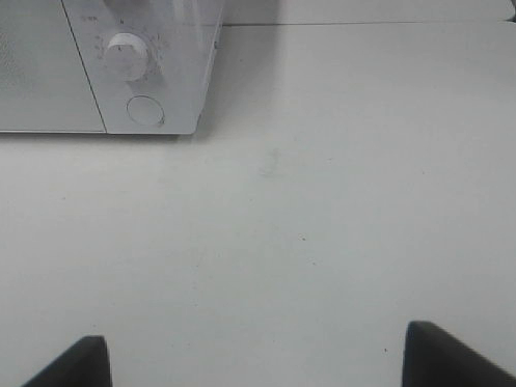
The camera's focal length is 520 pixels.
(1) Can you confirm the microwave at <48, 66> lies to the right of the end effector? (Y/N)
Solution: N.
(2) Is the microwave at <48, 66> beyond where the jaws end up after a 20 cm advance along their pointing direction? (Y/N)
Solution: Y.
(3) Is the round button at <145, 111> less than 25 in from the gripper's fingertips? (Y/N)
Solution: Y.
